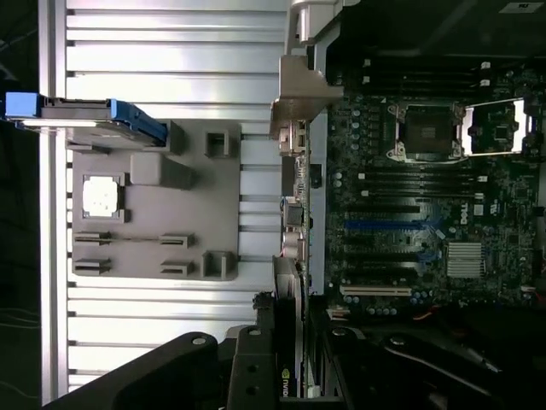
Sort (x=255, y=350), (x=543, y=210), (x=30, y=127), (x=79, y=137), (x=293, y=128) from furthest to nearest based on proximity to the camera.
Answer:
(x=543, y=210) > (x=79, y=137) > (x=30, y=127) > (x=293, y=128) > (x=255, y=350)

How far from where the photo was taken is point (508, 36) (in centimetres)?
35.5

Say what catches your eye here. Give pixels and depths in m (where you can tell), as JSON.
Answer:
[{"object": "worktop", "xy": [170, 50], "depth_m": 0.434}, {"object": "grey holder", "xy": [154, 213], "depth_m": 0.434}, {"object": "socket", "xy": [422, 131], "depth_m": 0.412}, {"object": "blue-edged hard drive", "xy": [85, 114], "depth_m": 0.284}, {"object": "motherboard", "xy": [427, 205], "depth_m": 0.416}, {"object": "gpu", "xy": [286, 377]}]

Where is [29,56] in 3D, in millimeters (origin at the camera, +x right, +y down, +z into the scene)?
(-935, -586, 1279)

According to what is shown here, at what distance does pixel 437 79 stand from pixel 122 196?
1.379 feet

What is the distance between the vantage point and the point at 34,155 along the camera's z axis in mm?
1262

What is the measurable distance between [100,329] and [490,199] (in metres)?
0.534

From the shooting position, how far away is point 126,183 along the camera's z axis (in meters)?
0.428

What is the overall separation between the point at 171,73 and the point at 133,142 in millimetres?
125

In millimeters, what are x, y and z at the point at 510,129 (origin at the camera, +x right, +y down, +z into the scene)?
(274, -92, 381)

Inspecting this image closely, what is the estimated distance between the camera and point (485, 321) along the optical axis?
0.359 m

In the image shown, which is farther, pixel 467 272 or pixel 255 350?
pixel 467 272

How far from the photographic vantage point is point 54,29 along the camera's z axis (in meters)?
0.439

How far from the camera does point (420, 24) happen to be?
33.7 centimetres

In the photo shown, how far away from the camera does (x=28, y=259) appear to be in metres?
1.284

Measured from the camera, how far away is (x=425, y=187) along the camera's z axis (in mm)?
415

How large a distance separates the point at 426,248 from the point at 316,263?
21.6cm

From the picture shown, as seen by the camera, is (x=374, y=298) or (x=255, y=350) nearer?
(x=255, y=350)
